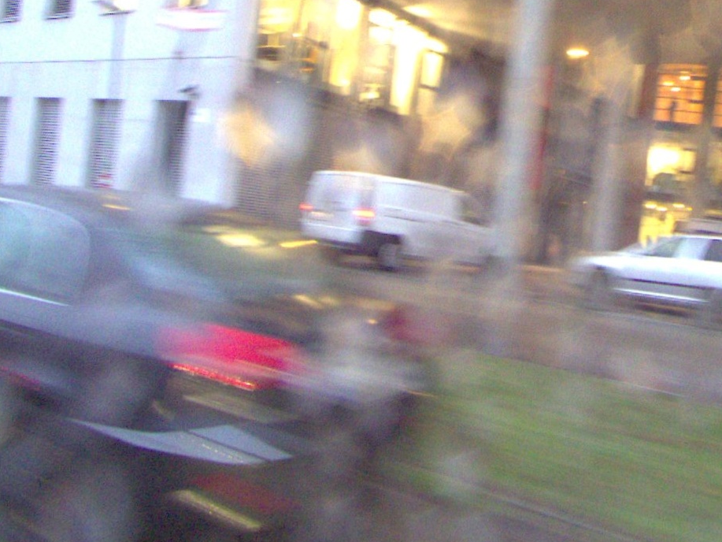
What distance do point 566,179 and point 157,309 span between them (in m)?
31.2

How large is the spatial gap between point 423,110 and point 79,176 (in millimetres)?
10571

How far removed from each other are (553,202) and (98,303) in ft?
101

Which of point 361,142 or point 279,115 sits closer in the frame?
point 279,115

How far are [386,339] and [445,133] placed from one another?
885 inches

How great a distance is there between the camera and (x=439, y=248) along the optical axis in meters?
16.9

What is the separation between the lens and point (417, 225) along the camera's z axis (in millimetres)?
16371

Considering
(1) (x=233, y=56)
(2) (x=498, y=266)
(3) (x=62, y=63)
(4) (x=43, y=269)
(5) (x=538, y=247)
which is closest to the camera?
(4) (x=43, y=269)

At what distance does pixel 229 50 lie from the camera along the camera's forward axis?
57.9ft

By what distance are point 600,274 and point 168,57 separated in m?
11.9

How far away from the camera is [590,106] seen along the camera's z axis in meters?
33.8

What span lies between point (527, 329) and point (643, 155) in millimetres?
31629

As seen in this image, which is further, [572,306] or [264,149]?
[264,149]

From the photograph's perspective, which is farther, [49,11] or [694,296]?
[49,11]

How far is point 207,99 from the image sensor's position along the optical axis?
59.5 feet

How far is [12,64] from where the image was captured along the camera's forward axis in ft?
77.9

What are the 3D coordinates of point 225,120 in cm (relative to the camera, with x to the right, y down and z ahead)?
(-293, -321, 1772)

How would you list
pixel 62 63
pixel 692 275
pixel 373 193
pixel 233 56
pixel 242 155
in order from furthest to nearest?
pixel 62 63 > pixel 242 155 > pixel 233 56 > pixel 373 193 > pixel 692 275

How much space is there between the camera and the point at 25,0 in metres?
23.4

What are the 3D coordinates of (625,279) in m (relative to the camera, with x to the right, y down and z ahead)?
(4.68, 0.14, 13.25)

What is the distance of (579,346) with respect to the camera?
840 cm

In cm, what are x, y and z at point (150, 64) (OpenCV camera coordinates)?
(-499, -480, 1950)

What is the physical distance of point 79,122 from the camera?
2139cm
